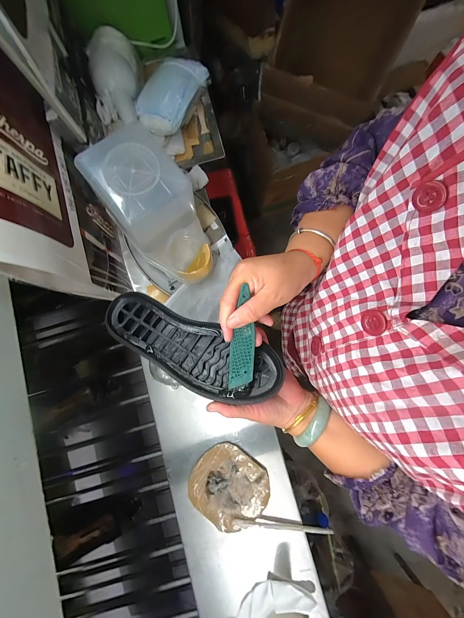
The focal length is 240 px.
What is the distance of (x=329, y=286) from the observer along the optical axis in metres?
0.271

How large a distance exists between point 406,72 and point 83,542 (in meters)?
1.871

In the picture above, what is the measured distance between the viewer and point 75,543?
488 mm

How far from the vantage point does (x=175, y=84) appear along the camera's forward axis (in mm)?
540

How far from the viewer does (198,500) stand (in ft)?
1.619

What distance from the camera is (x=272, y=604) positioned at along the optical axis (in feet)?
1.507

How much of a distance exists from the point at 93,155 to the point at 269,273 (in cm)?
36.6

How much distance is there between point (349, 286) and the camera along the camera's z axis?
10.08 inches

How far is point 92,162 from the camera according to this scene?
38.9 centimetres

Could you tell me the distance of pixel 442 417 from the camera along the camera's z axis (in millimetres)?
176

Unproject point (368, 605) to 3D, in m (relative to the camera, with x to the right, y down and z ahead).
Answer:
(0.542, 1.185, 0.969)

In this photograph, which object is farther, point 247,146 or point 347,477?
point 247,146

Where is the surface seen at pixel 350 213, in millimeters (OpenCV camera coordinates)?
(136, -109, 278)

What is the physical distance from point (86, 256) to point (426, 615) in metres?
1.470

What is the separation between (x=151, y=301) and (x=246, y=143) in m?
1.132

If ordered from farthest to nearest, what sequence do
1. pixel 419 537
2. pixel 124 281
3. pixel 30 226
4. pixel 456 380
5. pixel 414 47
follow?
pixel 414 47
pixel 124 281
pixel 30 226
pixel 419 537
pixel 456 380

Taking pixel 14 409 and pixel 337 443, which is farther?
pixel 337 443

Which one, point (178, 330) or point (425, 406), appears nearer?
point (425, 406)

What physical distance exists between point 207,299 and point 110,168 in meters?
0.279

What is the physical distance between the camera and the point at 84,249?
40.4 cm

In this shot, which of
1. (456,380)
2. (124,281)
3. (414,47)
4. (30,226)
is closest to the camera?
(456,380)

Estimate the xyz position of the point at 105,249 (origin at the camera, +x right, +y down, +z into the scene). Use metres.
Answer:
(-0.256, -0.121, 0.492)

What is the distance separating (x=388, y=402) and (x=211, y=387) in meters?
0.186
